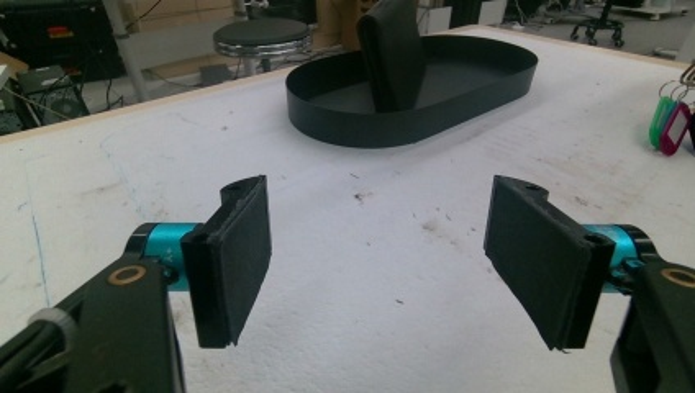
> depth from camera for the point at (494, 71)
435 millimetres.
> Ranking the point at (41, 27) and the point at (484, 133) by distance from the camera, which comes out farther?
The point at (41, 27).
> Estimate depth: the point at (12, 236).
209 millimetres.
> is the point at (681, 195) closer than 110 millimetres to the camera
Yes or no?
No.
> Say whether the point at (276, 305) is located less than 120 millimetres from the camera that shot this. Yes or no?
No.
> From where this photo was taken, how far away is the point at (661, 38)?
2893 millimetres.
> distance from the point at (41, 27) to the point at (12, 236)?
2489 millimetres.
